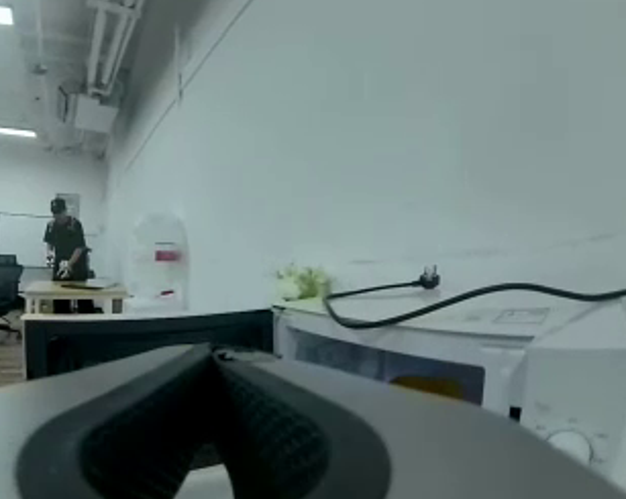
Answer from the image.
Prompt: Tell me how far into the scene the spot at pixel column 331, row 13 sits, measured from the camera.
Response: 79.9cm

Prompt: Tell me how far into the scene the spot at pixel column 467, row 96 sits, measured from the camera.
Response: 57.8cm

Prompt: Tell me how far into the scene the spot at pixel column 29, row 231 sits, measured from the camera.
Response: 377.9cm

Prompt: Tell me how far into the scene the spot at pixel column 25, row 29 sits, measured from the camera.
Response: 183.0cm

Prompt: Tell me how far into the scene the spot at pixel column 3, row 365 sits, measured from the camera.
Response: 195.6cm

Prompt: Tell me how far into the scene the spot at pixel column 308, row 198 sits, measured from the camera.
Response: 93.6cm

